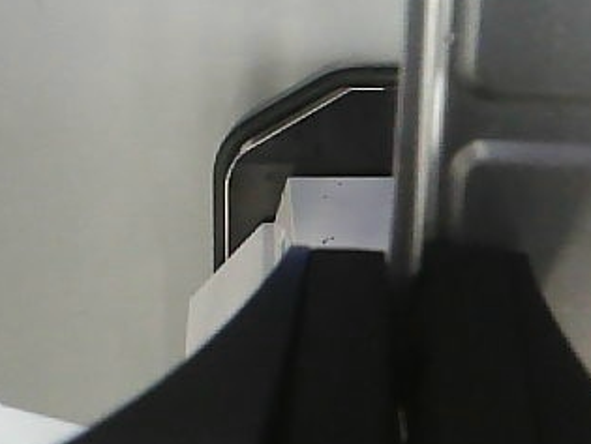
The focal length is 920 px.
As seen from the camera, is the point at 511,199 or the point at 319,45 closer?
the point at 511,199

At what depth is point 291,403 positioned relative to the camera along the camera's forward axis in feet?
0.30

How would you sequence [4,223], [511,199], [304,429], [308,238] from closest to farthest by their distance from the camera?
[304,429] → [511,199] → [308,238] → [4,223]

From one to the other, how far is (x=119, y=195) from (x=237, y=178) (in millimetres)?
154

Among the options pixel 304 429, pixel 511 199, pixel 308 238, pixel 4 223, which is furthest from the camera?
pixel 4 223

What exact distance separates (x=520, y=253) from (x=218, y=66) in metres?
0.87

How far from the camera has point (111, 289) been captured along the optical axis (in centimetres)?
109.2

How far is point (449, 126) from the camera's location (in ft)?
0.38

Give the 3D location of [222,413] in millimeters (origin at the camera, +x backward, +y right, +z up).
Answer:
(-84, -6, -16)

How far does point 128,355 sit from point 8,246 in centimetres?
19.9

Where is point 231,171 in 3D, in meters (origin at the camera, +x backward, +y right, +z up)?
(-0.965, -0.065, 0.052)

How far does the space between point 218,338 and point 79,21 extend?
0.91 meters

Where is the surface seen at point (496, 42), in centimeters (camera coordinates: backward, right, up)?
(-11.1, 2.4, 2.2)

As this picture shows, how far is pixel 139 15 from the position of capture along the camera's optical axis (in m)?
0.96

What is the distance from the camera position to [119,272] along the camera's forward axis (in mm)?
1085

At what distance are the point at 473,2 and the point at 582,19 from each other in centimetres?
1.4

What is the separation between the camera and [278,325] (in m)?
0.10

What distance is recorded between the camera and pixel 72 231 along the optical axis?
1061mm

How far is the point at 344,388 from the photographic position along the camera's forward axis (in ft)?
0.31

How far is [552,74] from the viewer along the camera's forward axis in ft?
0.37

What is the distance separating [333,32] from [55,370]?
1.666 feet

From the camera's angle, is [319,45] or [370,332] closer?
[370,332]

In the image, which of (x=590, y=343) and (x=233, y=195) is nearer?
(x=590, y=343)
